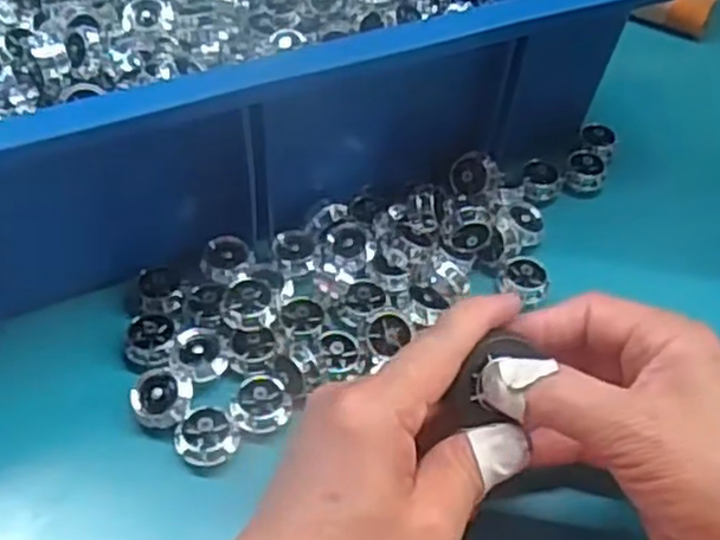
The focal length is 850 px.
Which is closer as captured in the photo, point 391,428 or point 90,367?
point 391,428

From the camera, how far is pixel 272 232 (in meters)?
0.406

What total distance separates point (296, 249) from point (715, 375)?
0.654 feet

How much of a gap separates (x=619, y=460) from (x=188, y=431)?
0.168 m

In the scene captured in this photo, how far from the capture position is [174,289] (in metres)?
0.393

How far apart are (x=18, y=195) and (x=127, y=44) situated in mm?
135

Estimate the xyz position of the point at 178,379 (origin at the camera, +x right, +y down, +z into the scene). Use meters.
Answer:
(-0.075, 0.045, 0.357)

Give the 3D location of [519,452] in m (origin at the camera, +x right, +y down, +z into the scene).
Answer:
(0.057, 0.065, 0.302)

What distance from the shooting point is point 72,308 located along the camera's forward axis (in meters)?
0.398

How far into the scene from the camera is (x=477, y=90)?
0.422 metres

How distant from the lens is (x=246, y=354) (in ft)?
1.220

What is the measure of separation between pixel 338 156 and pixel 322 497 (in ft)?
0.714

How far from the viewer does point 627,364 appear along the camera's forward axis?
313 mm

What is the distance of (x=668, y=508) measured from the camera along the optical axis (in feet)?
0.882

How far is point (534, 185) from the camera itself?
1.480 ft

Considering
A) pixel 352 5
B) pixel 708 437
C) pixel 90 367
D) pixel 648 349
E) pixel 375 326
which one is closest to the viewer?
pixel 708 437

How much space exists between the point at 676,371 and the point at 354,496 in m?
0.120

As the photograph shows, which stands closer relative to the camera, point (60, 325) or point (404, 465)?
point (404, 465)

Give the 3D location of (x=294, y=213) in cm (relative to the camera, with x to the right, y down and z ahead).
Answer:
(-3.2, -2.7, 41.5)

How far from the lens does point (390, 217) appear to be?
416 millimetres

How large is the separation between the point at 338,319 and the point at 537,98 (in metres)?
0.151

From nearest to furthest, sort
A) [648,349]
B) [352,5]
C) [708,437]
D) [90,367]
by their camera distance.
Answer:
1. [708,437]
2. [648,349]
3. [90,367]
4. [352,5]

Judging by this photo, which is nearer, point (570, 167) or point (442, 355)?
point (442, 355)
